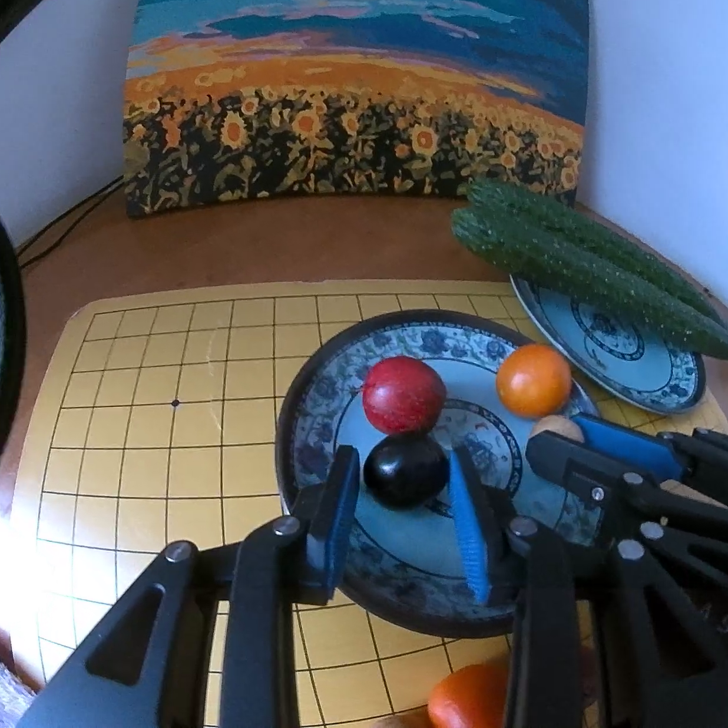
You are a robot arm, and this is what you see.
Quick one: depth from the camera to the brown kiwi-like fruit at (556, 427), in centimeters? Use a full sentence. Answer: In this image, the depth of the brown kiwi-like fruit at (556, 427) is roughly 13.5 centimeters.
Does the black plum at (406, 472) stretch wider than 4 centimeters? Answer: no
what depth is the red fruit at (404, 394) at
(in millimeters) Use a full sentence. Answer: The camera sees the red fruit at (404, 394) at a depth of 128 millimeters.
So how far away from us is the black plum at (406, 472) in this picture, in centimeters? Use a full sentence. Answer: The black plum at (406, 472) has a depth from the camera of 11.5 centimeters.
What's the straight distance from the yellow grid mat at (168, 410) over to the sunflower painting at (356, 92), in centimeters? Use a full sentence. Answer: The sunflower painting at (356, 92) lies at a distance from the yellow grid mat at (168, 410) of about 29.2 centimeters.
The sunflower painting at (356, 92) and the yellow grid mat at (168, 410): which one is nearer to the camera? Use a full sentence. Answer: In the depth comparison of the sunflower painting at (356, 92) and the yellow grid mat at (168, 410), the closer one is the yellow grid mat.
